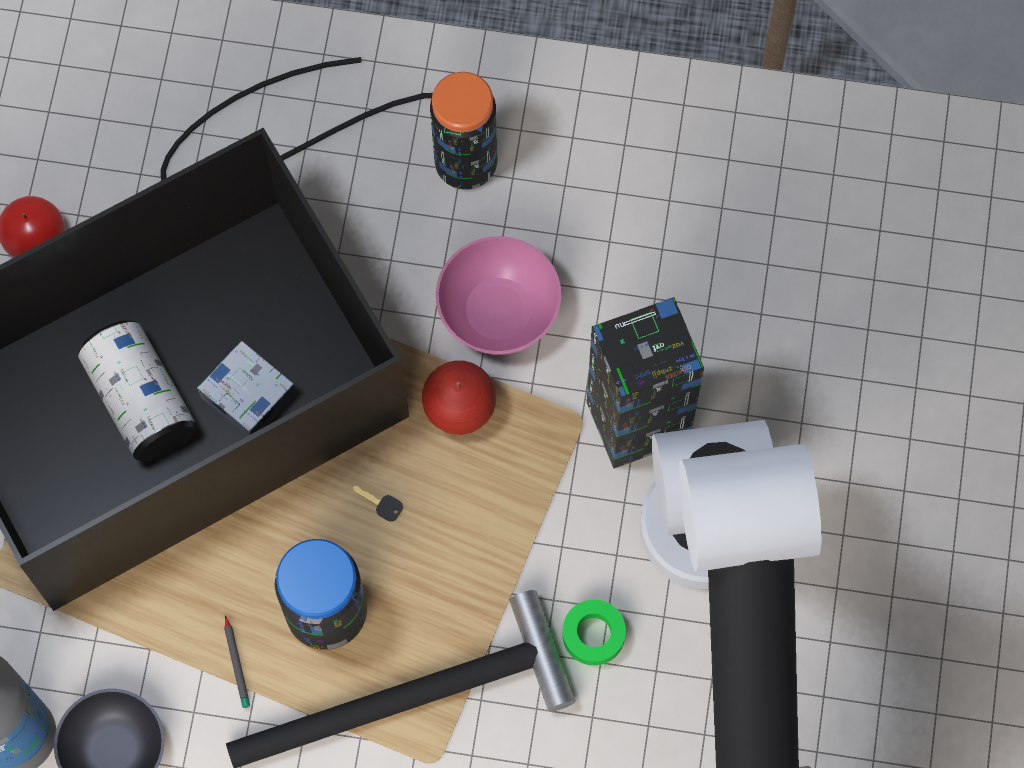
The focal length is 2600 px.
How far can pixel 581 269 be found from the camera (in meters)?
2.53

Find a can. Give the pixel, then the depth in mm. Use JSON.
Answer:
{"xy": [137, 390], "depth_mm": 2422}

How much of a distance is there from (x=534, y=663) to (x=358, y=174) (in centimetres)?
52.5

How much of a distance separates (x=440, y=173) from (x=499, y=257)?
10.6 centimetres

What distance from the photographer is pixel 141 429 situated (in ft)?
7.92

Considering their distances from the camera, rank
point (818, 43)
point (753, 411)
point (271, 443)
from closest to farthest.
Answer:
point (271, 443), point (753, 411), point (818, 43)

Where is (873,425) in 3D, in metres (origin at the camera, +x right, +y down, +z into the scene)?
(0.345, 0.040, 2.482)

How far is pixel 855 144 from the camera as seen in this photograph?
2574mm

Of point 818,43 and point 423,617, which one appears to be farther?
point 818,43

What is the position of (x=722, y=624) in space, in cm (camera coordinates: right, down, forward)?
(16.9, 19.3, 209.3)

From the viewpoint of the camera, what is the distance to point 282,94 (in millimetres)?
2595

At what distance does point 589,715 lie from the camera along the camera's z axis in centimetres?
239.5

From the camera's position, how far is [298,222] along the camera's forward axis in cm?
247.5

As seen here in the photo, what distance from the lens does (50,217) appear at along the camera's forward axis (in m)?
2.50

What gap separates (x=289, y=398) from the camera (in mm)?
2478

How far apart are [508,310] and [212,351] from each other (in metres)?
0.29

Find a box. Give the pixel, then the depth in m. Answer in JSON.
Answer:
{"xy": [247, 390], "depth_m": 2.456}

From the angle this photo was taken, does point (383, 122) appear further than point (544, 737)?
Yes

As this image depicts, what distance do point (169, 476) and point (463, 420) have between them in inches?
11.26
